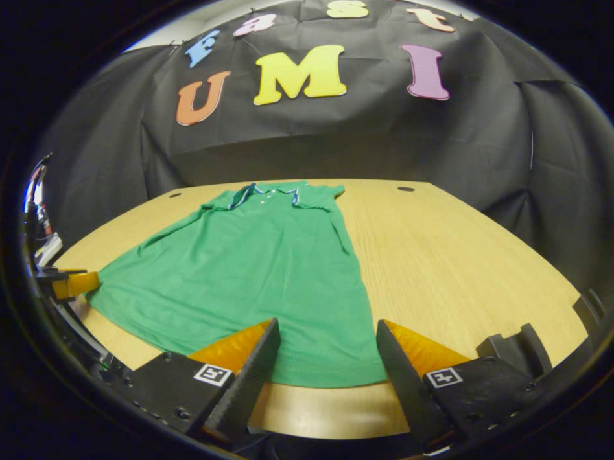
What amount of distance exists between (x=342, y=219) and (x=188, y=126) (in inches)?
34.76

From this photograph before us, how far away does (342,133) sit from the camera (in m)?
0.621

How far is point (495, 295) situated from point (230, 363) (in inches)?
10.51

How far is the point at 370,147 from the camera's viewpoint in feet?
2.059

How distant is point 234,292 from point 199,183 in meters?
0.804

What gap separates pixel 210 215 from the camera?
1.416ft

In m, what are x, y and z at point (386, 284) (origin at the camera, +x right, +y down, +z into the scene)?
(0.085, 0.067, 0.206)

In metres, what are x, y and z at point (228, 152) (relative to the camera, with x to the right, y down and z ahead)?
(-0.318, -0.346, 0.728)

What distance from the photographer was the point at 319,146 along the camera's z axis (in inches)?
25.99

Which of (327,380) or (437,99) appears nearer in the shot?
(327,380)

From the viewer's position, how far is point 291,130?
2.126ft

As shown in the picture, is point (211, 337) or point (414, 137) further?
point (414, 137)

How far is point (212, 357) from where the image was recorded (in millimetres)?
85

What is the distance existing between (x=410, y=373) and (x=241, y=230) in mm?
339

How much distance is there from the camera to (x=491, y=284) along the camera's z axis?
170mm

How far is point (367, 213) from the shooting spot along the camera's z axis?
39.5 centimetres

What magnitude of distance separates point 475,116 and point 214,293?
0.895 m

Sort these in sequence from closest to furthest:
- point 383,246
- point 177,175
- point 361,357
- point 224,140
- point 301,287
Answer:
point 361,357
point 301,287
point 383,246
point 224,140
point 177,175

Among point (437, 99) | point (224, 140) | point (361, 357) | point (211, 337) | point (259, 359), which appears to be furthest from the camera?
point (224, 140)

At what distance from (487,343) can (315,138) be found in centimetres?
73.1

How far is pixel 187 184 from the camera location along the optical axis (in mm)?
842

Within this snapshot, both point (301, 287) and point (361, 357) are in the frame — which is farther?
point (301, 287)

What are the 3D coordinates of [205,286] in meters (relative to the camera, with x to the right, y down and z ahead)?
(-0.123, 0.074, 0.217)
